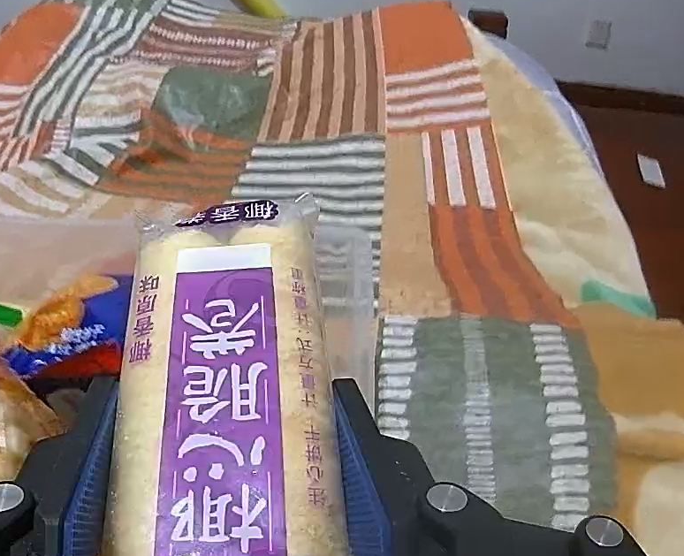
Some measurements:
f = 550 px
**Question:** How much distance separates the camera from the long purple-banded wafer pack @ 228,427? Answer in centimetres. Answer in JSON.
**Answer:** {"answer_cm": 9.5}

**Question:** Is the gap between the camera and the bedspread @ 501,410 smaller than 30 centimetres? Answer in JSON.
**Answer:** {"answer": true}

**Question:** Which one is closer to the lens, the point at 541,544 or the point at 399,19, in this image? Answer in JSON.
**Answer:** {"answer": "point at 541,544"}

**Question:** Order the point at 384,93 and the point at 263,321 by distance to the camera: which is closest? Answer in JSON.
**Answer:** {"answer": "point at 263,321"}

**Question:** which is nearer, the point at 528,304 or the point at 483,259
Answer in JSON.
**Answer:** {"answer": "point at 528,304"}

